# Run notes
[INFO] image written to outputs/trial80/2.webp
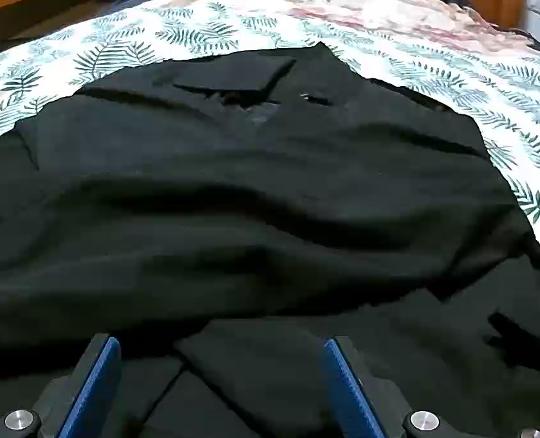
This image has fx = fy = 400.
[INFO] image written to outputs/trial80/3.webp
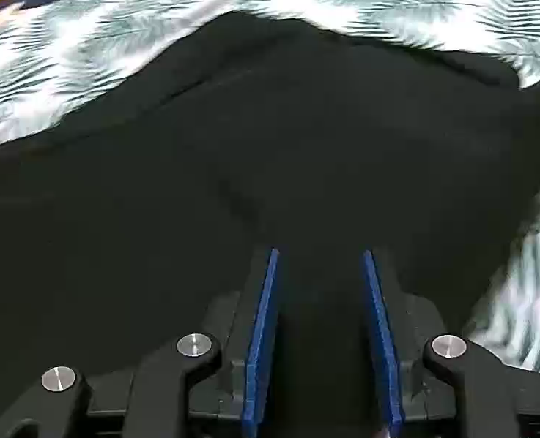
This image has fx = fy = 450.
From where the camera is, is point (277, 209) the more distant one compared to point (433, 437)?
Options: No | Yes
Yes
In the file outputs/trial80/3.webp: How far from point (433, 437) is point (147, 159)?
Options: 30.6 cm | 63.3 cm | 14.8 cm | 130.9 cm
14.8 cm
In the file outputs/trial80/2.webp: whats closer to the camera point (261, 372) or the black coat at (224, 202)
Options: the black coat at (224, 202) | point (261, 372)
point (261, 372)
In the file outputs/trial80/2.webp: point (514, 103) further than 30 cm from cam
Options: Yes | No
Yes
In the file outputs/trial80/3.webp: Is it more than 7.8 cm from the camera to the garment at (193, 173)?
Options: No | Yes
Yes
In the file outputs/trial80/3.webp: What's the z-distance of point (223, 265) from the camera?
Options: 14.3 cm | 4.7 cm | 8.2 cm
14.3 cm
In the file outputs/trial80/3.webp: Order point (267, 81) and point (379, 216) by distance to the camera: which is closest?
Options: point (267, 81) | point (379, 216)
point (379, 216)
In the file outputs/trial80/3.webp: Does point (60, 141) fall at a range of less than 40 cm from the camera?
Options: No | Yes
Yes
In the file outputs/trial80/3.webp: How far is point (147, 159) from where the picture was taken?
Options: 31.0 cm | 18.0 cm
18.0 cm
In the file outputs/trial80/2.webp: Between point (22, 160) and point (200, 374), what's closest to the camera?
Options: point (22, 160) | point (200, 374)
point (200, 374)
